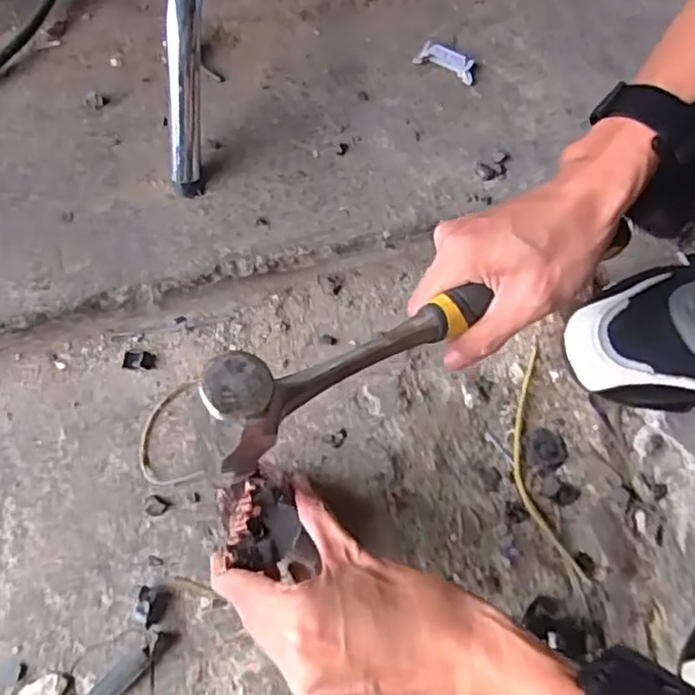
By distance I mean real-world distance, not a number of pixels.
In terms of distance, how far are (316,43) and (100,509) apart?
17.07 inches

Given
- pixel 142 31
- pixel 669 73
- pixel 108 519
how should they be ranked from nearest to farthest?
pixel 669 73 < pixel 108 519 < pixel 142 31

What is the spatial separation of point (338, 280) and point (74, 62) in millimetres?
311

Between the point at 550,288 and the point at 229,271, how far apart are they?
23.0 cm

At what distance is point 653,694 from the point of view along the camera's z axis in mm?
304

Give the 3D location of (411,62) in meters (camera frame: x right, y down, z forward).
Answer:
(0.057, -0.263, 0.570)

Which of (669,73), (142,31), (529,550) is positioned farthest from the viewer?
(142,31)

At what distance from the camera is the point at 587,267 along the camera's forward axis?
369 mm

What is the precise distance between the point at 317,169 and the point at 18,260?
24.1cm

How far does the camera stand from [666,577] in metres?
0.50

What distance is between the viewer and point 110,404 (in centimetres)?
47.4

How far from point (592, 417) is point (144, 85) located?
459 mm

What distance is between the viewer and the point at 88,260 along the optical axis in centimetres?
45.9

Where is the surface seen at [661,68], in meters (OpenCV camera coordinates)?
(0.173, -0.158, 0.364)

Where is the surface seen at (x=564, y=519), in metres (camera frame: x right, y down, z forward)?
(0.152, 0.118, 0.511)

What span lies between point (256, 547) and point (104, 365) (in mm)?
190

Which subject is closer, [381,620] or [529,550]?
[381,620]

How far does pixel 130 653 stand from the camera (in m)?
0.42

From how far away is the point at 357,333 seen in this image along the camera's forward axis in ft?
1.69

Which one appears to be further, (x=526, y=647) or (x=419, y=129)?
(x=419, y=129)

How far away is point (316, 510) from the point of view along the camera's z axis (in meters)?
0.40

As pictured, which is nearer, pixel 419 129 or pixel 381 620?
pixel 381 620

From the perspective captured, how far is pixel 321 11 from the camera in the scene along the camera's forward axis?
0.58 metres
